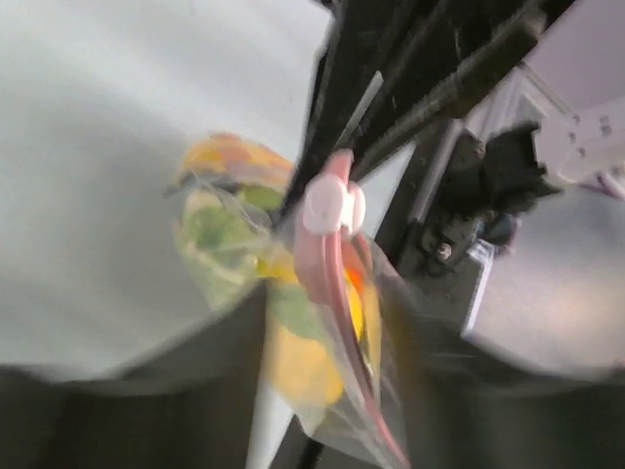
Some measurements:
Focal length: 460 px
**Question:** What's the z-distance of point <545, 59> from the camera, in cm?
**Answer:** 71.7 centimeters.

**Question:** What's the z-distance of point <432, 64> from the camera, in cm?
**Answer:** 11.0 centimeters.

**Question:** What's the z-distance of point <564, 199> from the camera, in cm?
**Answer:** 69.6 centimeters.

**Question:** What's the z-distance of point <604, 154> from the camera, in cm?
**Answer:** 40.2 centimeters.

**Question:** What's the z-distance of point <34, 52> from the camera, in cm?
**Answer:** 39.8 centimeters.

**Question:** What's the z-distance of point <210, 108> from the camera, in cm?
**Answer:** 46.2 centimeters.

